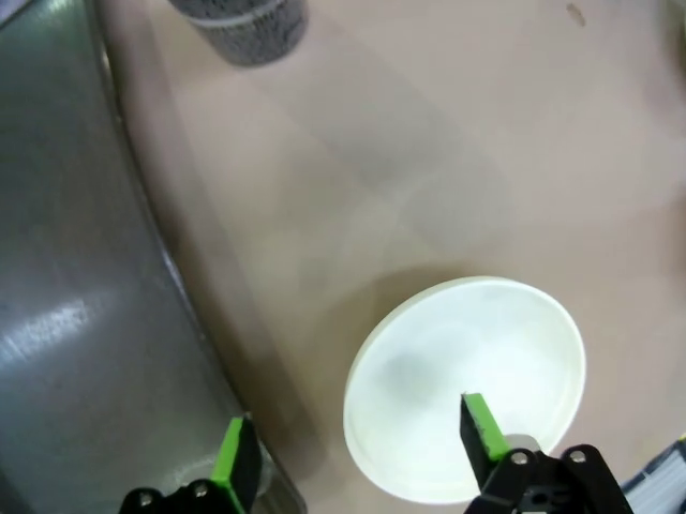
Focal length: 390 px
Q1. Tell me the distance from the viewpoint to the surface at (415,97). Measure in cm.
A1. 17.4

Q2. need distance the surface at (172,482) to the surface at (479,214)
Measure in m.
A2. 0.239

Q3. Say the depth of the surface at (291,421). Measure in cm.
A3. 19.8

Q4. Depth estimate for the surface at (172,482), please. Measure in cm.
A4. 20.1

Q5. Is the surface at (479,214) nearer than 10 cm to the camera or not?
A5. no

